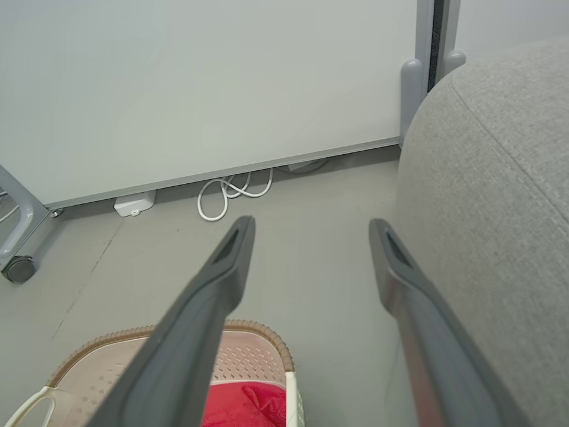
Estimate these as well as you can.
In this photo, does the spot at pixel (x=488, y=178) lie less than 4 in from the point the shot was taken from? no
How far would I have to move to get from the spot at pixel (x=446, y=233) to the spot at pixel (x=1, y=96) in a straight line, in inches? 32.3 in
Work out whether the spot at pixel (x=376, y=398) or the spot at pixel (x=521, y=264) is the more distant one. the spot at pixel (x=376, y=398)
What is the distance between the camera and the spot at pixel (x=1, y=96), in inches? 23.4 in
